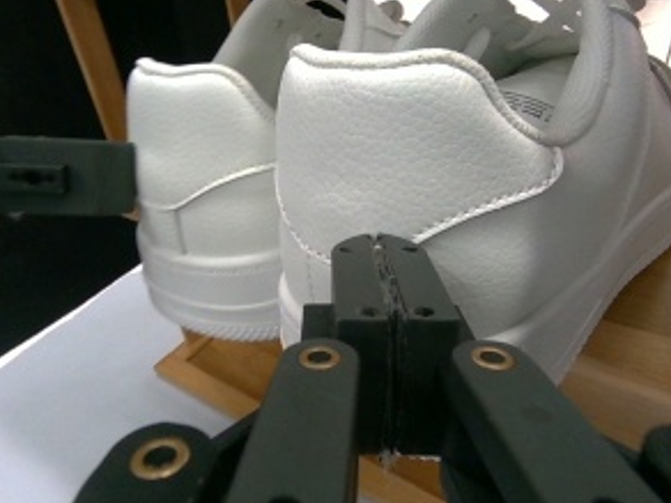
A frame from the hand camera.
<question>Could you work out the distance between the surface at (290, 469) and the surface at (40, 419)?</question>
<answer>Roughly 46.3 cm</answer>
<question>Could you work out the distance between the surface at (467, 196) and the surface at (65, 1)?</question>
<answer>Roughly 30.5 cm</answer>
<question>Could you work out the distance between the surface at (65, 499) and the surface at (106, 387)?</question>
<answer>Roughly 10.1 cm</answer>
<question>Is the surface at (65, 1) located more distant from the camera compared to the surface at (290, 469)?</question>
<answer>Yes</answer>
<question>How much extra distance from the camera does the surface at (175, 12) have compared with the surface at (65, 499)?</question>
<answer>Roughly 102.7 cm</answer>
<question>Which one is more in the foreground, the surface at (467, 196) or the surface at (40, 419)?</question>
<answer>The surface at (467, 196)</answer>
